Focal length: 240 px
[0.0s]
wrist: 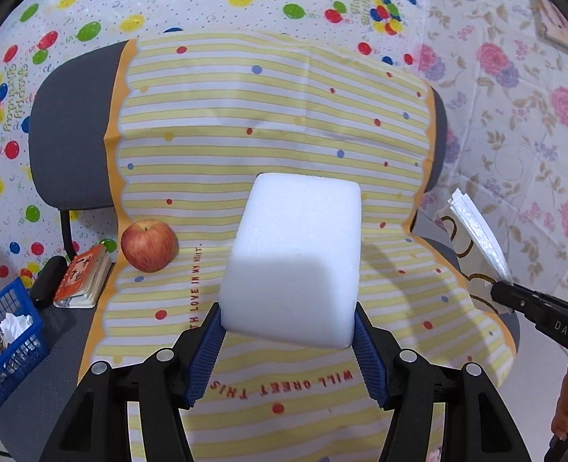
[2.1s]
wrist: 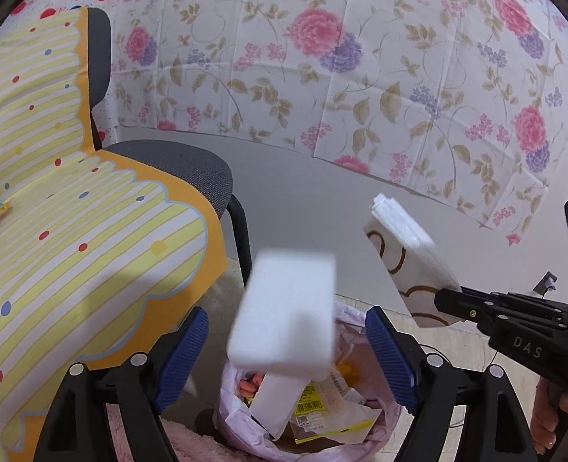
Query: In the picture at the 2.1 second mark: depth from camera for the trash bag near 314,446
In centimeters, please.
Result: Around 23.0 centimetres.
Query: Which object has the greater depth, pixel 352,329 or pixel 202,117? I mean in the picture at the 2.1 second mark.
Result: Pixel 202,117 is the farther one.
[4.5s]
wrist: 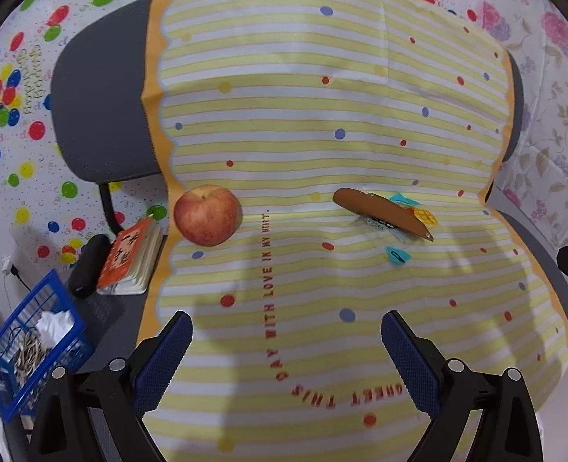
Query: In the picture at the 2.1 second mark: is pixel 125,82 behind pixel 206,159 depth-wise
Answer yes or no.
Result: yes
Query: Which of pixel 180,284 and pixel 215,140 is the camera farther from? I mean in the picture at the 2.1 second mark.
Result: Pixel 215,140 is the more distant one.
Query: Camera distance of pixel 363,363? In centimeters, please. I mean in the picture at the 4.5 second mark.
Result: The depth is 16.3 centimetres.
